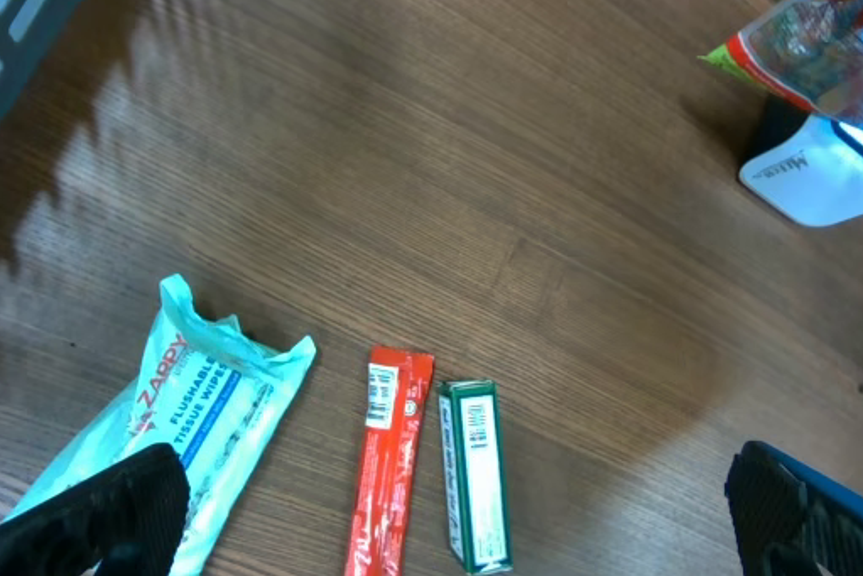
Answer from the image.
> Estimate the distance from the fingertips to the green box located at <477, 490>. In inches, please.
Around 7.6 in to the green box located at <477, 490>.
